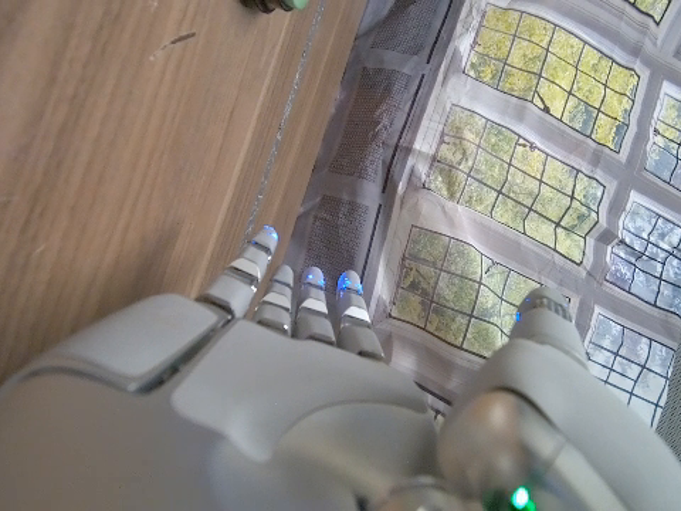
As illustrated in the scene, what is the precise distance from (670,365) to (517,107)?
564 millimetres

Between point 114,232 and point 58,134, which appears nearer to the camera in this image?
point 58,134

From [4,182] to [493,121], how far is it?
25.34 inches

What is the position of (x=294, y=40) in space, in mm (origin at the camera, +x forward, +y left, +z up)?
(322, 45, 197)

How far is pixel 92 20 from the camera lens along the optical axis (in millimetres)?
119

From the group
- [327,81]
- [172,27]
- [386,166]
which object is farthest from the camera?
[386,166]

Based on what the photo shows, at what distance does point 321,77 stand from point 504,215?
1.251 ft

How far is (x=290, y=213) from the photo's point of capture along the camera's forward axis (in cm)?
53.3

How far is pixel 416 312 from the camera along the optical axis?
22.31 inches

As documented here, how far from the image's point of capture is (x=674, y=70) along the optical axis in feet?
2.077

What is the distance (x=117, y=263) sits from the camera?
16.7cm

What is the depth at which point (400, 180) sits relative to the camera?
56.9cm

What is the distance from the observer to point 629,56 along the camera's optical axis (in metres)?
0.623

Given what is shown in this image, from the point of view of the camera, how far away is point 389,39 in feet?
2.045

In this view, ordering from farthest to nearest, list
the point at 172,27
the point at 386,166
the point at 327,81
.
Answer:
the point at 386,166, the point at 327,81, the point at 172,27

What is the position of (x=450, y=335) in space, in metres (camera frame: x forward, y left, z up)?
(0.534, -0.191, -0.128)

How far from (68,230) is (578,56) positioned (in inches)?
32.36

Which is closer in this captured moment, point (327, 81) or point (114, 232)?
point (114, 232)

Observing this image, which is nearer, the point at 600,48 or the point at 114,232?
the point at 114,232

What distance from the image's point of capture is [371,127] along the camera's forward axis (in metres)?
0.590

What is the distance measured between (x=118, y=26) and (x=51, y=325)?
0.384 ft

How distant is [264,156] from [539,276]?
52.5 centimetres

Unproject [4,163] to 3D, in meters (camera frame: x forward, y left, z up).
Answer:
(0.104, 0.106, 0.027)
